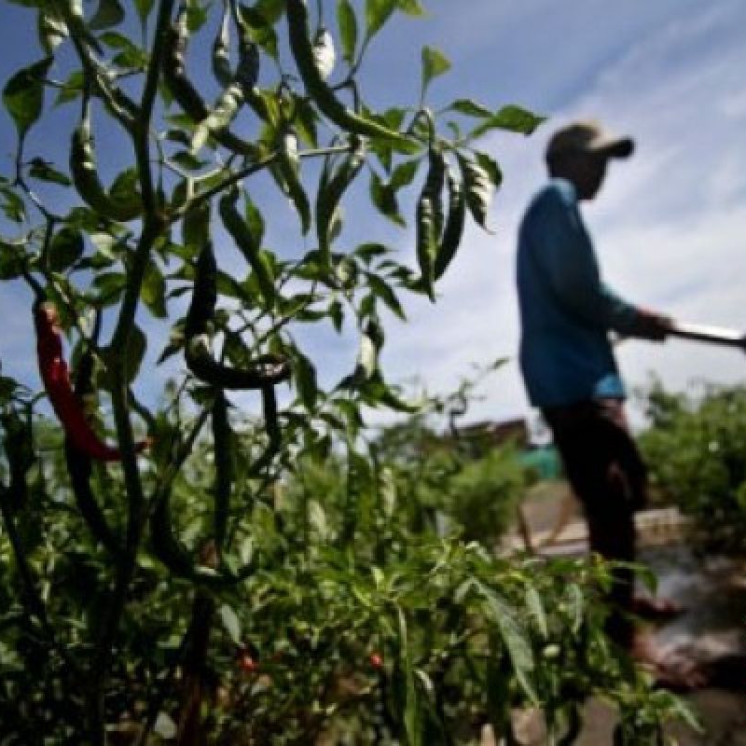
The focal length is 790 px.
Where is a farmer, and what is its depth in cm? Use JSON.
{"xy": [584, 358], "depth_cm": 227.1}
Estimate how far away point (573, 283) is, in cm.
223.7
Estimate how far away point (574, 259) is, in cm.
222.4
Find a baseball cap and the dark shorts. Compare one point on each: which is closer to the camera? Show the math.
Baseball cap: pixel (590, 140), depth ~ 257.2 cm
Dark shorts: pixel (602, 484), depth ~ 217.6 cm
Depths: 217.6 < 257.2
Closer to the camera: dark shorts
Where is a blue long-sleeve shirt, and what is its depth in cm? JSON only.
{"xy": [564, 304], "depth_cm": 231.4}
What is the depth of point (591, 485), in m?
2.198
